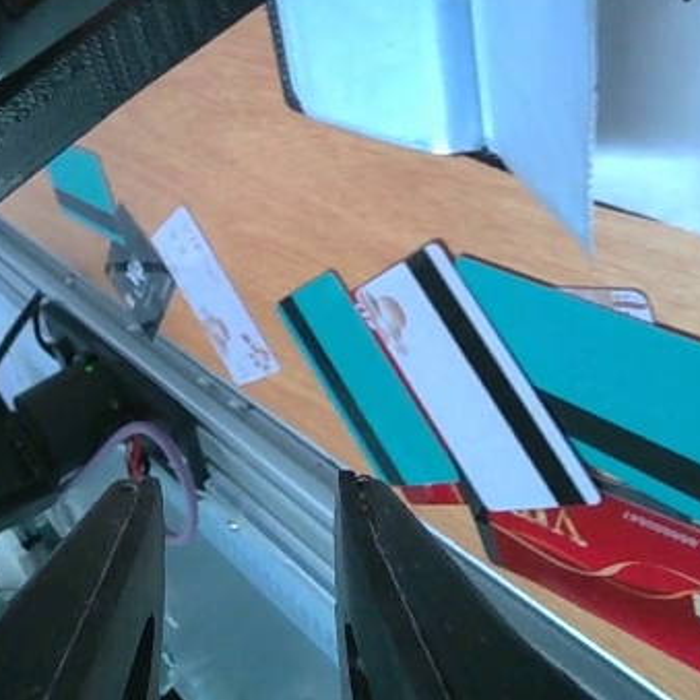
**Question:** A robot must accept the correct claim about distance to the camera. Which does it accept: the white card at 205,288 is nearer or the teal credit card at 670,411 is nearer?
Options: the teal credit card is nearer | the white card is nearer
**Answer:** the teal credit card is nearer

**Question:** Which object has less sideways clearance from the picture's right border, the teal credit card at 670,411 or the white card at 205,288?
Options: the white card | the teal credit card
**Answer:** the teal credit card

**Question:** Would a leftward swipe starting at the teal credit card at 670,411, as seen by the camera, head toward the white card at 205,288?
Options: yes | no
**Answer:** yes

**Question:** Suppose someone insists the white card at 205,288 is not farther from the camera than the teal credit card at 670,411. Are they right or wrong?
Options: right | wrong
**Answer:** wrong

